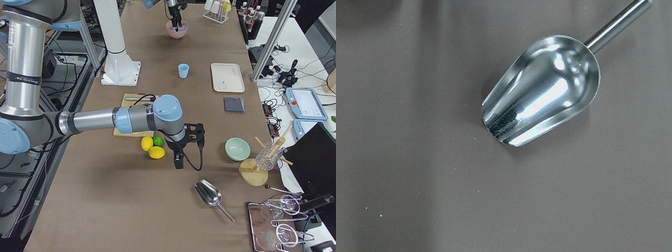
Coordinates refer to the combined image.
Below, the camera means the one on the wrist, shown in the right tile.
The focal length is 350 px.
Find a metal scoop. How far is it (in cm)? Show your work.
Location: (545, 91)
Edge pixels: (544, 38), (597, 91)
Size in pixels = √((597 − 544)² + (91 − 38)²) = 75 px
True size ≈ 8.7 cm
Distance from the camera = focal length × true size / size in pixels = 350 × 8.7 / 75 = 40.6 cm
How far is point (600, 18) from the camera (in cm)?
46.1
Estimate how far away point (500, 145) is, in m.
0.43
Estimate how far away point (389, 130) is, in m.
0.43
